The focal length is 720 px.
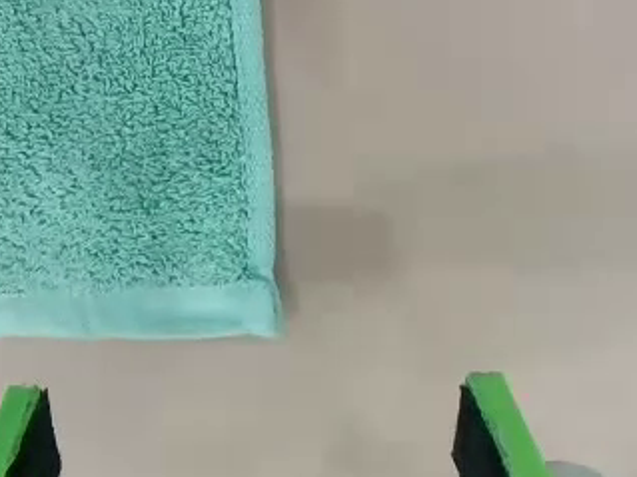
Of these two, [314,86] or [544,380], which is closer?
[314,86]

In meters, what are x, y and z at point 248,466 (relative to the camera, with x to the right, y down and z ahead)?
(-0.023, 0.078, 0.238)

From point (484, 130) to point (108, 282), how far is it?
116mm

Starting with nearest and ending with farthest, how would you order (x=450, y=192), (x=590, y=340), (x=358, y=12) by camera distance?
(x=358, y=12) → (x=450, y=192) → (x=590, y=340)

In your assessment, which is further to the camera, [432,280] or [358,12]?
[432,280]

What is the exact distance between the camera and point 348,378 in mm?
223

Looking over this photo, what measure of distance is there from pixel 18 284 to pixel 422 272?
0.398ft

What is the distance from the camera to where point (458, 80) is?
0.608 feet

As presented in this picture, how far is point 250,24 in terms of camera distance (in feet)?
0.585

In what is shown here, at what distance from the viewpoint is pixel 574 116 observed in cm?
19.0

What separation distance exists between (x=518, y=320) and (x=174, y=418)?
0.114 m

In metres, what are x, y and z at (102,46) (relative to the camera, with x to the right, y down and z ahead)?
(-0.056, -0.050, 0.179)

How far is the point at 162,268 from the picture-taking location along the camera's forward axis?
0.676 feet

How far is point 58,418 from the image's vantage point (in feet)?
0.754

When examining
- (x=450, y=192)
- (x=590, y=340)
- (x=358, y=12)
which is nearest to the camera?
(x=358, y=12)

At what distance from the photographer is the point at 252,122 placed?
18.9 cm

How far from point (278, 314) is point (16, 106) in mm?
96

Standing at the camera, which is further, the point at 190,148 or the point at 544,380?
the point at 544,380

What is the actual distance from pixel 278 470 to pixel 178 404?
4.2 cm

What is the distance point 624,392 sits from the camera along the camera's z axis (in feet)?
0.749

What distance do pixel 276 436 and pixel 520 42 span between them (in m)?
0.143

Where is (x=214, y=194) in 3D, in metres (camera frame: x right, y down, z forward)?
(-0.028, -0.012, 0.197)

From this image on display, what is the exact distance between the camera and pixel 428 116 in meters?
0.189
